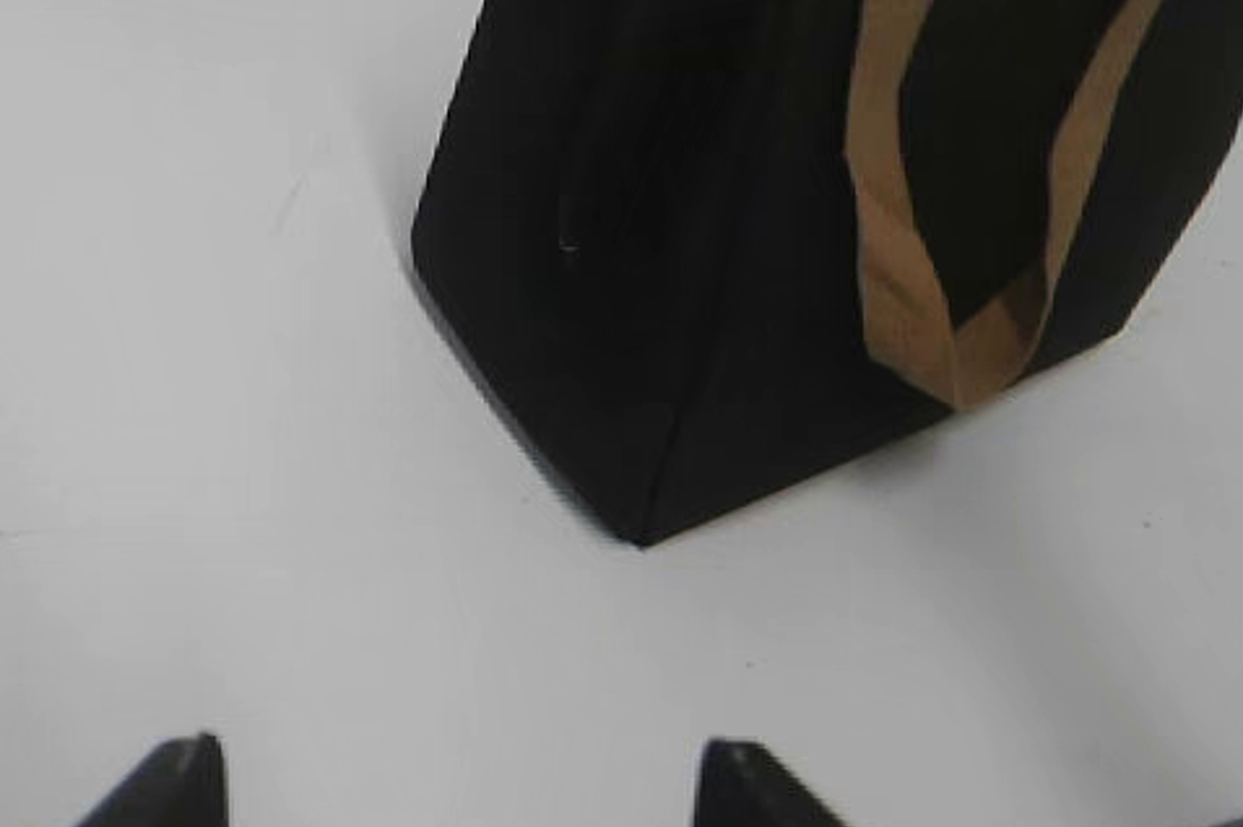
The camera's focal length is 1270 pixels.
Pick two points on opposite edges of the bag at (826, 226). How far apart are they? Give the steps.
Real size ~ 26.2 cm
Endpoints: (414, 226), (1184, 226)
Size in pixels = 1184 - 414 = 770 px
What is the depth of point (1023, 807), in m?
0.379
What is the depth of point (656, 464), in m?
0.388
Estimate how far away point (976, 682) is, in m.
0.404
